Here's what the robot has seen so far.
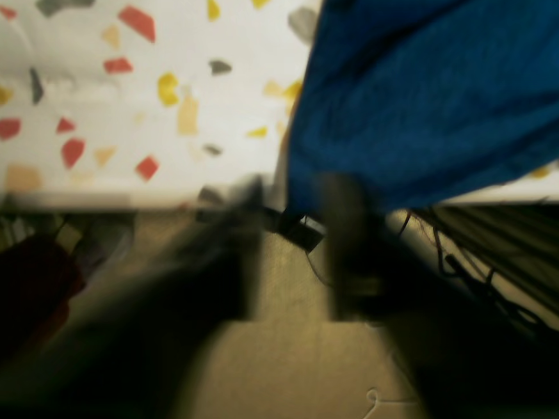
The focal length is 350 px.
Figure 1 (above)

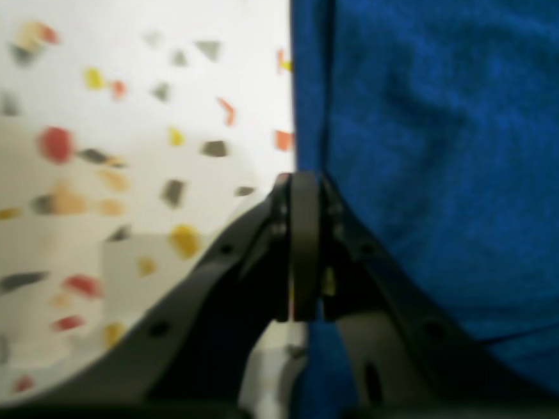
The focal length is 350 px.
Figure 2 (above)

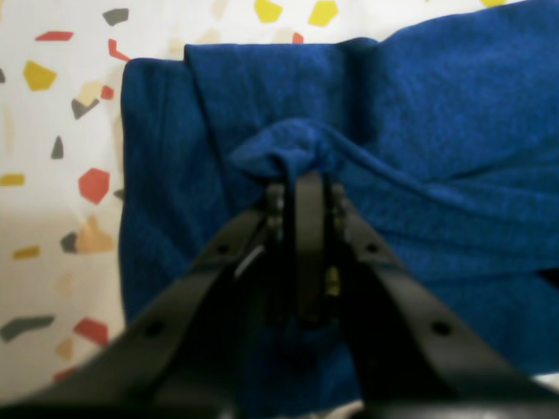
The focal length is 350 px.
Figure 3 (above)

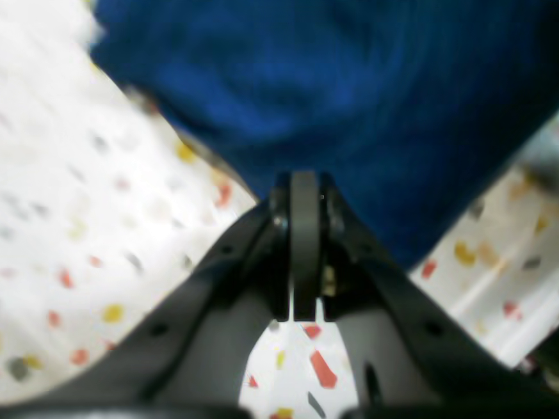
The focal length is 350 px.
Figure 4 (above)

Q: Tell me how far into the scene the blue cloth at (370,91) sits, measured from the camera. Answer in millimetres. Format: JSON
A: {"result_mm": 187}
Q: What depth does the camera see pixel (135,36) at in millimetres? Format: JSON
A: {"result_mm": 200}
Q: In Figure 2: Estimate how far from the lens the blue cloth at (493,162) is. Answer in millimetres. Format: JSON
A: {"result_mm": 139}
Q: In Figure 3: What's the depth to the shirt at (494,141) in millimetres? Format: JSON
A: {"result_mm": 129}
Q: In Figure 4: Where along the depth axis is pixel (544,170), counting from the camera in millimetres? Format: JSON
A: {"result_mm": 173}
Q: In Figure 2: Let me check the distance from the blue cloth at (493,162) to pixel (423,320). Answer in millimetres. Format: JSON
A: {"result_mm": 106}
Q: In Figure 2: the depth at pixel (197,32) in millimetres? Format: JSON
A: {"result_mm": 134}
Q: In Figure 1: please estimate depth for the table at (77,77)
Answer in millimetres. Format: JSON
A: {"result_mm": 141}
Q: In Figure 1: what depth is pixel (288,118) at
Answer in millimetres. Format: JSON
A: {"result_mm": 156}
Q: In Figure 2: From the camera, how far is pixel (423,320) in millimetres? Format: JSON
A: {"result_mm": 63}
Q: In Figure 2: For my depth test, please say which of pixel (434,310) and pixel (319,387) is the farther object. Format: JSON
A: {"result": "pixel (319,387)"}
